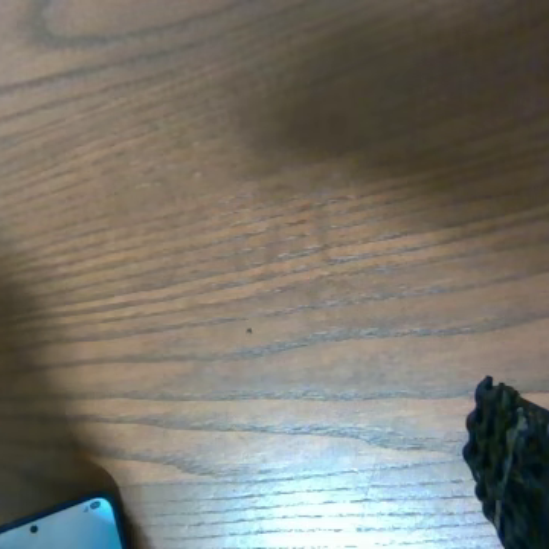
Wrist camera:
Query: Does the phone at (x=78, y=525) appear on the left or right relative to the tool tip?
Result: left
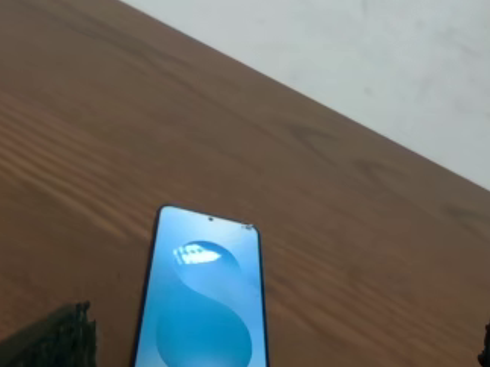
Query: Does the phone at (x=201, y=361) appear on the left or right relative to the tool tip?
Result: left
